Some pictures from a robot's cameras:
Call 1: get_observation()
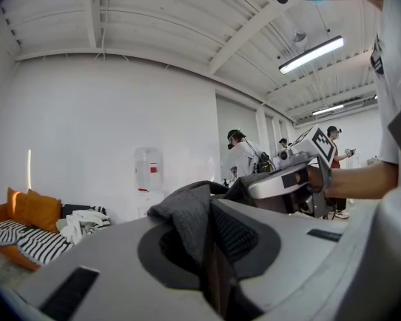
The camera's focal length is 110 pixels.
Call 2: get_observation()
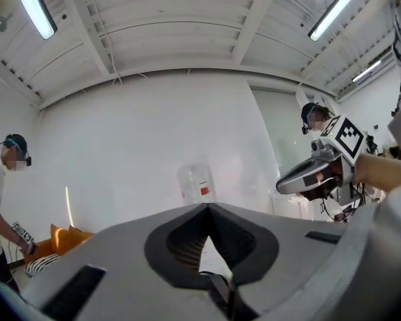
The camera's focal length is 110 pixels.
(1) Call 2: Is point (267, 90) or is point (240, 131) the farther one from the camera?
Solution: It's point (267, 90).
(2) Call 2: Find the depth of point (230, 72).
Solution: Approximately 1.46 m.
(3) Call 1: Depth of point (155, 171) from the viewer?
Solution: Around 1.09 m.
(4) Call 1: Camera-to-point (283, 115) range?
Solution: Roughly 3.27 m.
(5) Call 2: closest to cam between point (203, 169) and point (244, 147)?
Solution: Closer: point (203, 169)
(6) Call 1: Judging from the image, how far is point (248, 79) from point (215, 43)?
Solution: It's about 1.15 m.
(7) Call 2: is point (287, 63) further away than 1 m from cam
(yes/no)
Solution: Yes.
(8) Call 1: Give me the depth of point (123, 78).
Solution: Roughly 1.10 m.
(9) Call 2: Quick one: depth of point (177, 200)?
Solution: It's roughly 1.07 m from the lens.
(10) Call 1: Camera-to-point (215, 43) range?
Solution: Estimated at 1.09 m.
